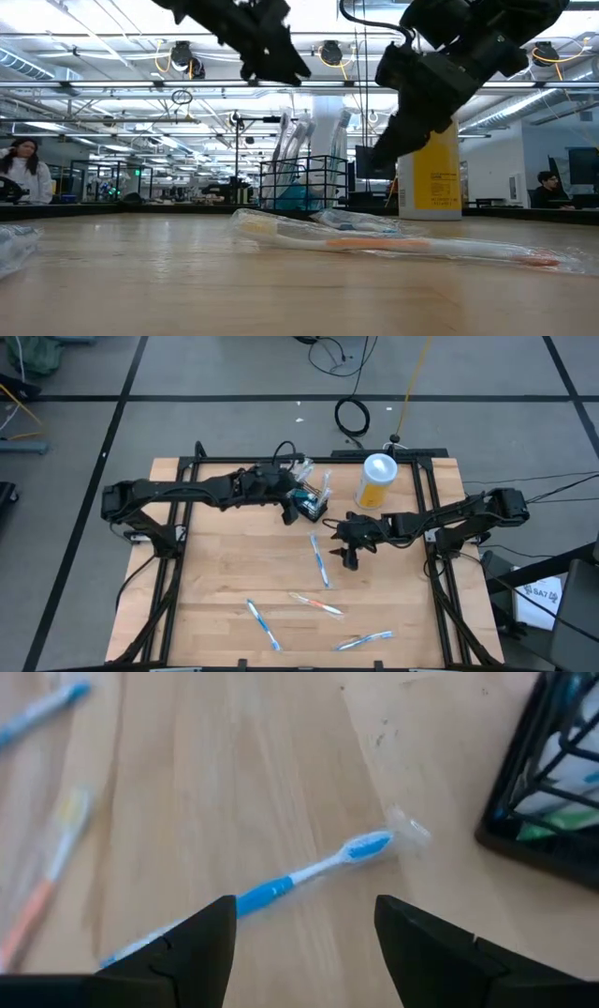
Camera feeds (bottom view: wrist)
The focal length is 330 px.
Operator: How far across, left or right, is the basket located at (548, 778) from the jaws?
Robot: Right by 110 mm.
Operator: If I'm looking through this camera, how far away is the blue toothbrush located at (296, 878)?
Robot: 200 mm.
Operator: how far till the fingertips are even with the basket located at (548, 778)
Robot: 50 mm.
